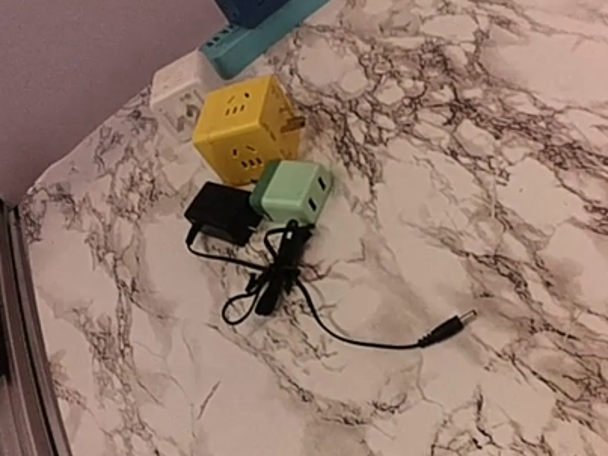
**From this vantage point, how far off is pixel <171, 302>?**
37.7 centimetres

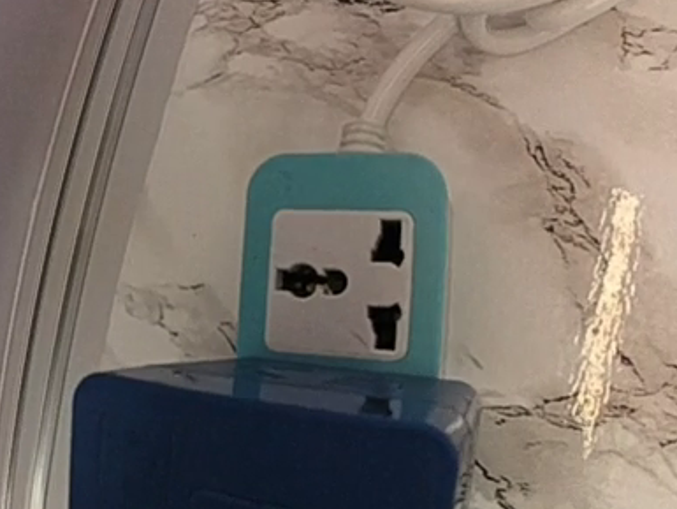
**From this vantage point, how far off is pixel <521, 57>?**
16.5 centimetres

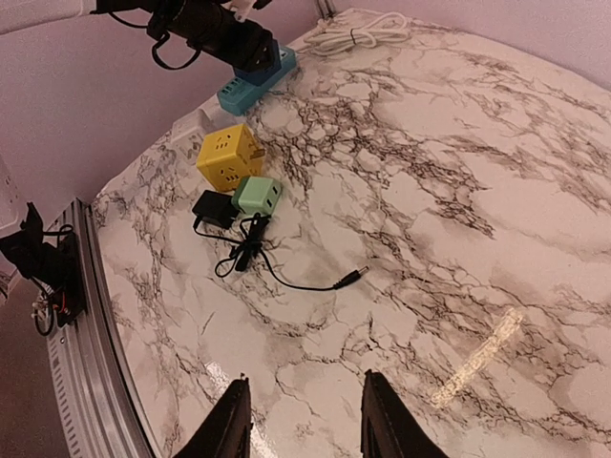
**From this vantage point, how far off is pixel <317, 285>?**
30.6 centimetres

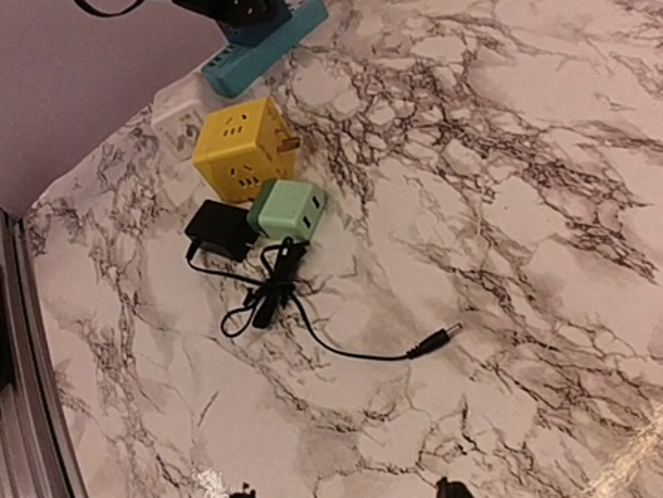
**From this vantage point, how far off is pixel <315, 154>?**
42.5 centimetres

